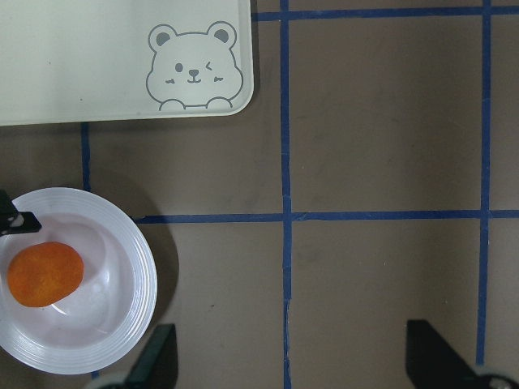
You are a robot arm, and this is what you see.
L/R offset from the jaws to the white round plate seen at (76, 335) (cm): 24 left
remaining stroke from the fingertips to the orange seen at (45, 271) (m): 0.24
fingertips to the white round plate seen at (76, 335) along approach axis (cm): 29
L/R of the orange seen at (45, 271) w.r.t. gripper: left
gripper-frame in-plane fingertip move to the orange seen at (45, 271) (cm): 24 left / 5 down
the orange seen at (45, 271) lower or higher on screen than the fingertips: higher
